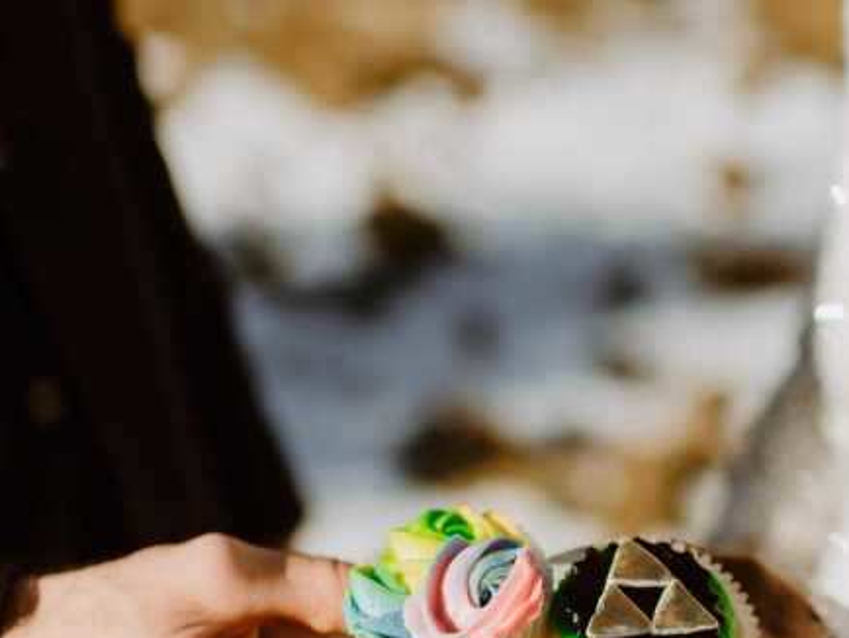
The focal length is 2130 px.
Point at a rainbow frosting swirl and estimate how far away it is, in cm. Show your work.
Location: (448, 584)
Opposite edges: (345, 607), (544, 564)
Size in pixels = sqrt((544 - 345)**2 + (607 - 564)**2) = 204 px
Actual size ~ 6.2 cm
Distance from the camera = focal length * actual size / size in pixels = 2130 * 6.2 / 204 = 64.7 cm
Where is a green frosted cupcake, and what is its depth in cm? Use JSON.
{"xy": [652, 633], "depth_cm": 64.0}
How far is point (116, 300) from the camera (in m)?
0.88
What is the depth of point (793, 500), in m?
0.91
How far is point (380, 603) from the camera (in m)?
0.65
